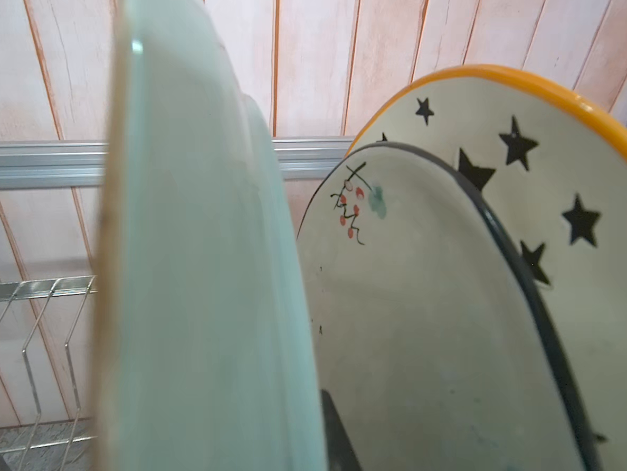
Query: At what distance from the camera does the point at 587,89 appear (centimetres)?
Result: Roughly 41.8 centimetres from the viewpoint.
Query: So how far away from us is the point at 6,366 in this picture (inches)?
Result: 17.3 inches from the camera.
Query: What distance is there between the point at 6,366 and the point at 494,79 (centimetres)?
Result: Best guess: 59.8 centimetres.
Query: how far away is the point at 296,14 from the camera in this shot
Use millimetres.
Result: Somewhere near 312 millimetres.
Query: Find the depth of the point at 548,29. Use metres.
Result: About 0.371 metres.
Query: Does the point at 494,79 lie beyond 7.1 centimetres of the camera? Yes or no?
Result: Yes
